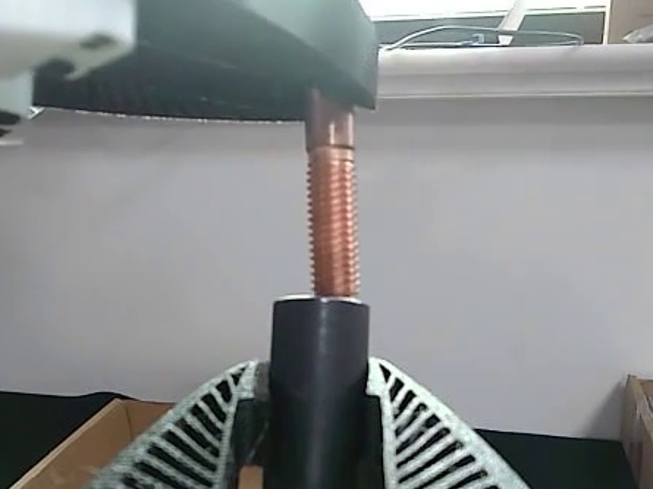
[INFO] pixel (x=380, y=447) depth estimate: 0.11 metres
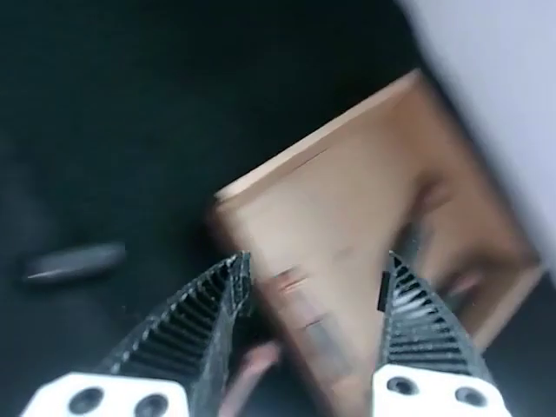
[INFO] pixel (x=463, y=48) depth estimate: 0.32 metres
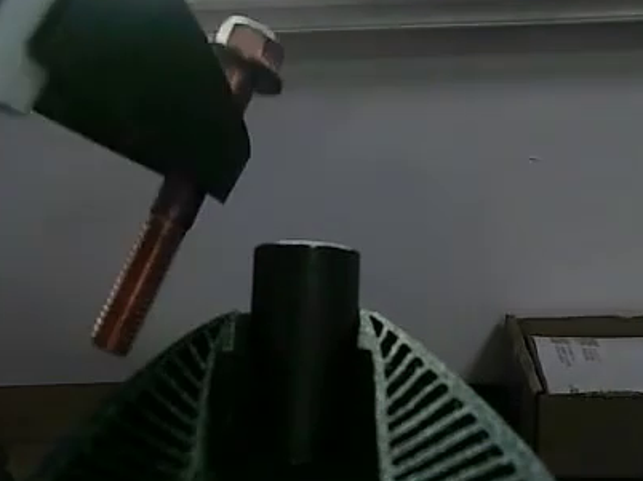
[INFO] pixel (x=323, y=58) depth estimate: 0.46 metres
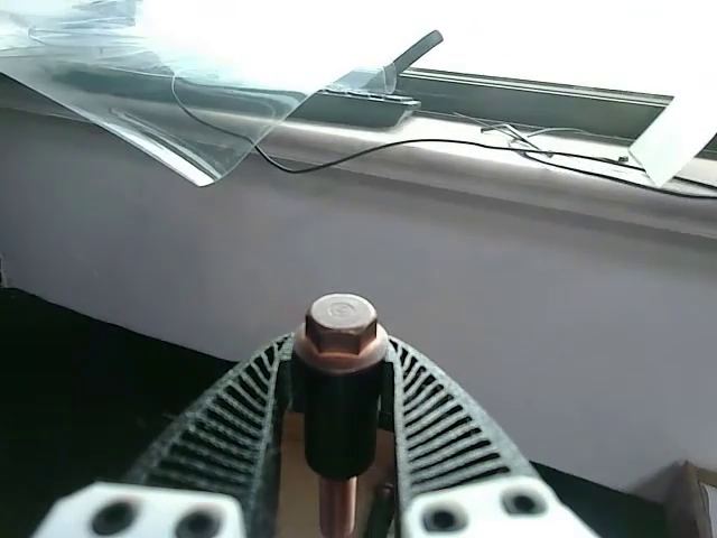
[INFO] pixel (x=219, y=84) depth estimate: 0.47 metres
